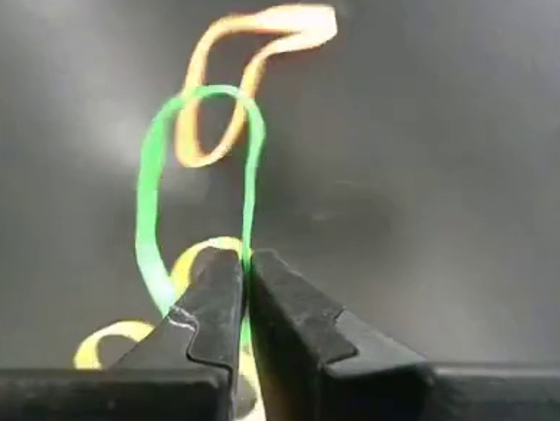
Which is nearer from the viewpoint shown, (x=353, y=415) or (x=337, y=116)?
(x=353, y=415)

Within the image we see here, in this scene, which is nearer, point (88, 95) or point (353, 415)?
point (353, 415)

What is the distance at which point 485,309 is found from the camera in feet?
0.614

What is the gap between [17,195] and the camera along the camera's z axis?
0.175 meters

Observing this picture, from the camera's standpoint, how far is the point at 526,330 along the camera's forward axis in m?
0.189

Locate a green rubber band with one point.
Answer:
(153, 167)

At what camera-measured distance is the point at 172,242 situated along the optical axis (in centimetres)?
18.0

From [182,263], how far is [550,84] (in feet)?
0.488

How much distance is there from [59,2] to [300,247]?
0.437 ft

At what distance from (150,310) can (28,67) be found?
108 mm

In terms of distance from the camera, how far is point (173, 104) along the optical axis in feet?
0.573

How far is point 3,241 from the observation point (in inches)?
6.95

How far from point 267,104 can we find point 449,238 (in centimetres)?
8.4

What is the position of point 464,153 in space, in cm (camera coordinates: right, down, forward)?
(6.6, -2.1, 18.2)

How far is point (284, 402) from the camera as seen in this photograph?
77 mm

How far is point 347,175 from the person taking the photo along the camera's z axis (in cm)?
18.0

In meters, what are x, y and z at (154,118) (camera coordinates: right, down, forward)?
(-0.048, -0.035, 0.175)
